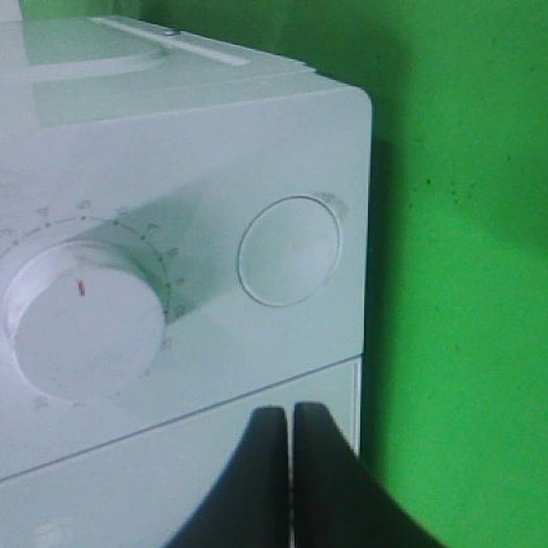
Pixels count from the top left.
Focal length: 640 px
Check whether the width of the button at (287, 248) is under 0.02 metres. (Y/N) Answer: N
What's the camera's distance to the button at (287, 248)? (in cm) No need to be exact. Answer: 19 centimetres
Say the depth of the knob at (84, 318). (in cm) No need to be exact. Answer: 15 centimetres
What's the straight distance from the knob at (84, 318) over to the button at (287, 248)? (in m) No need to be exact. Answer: 0.06 metres
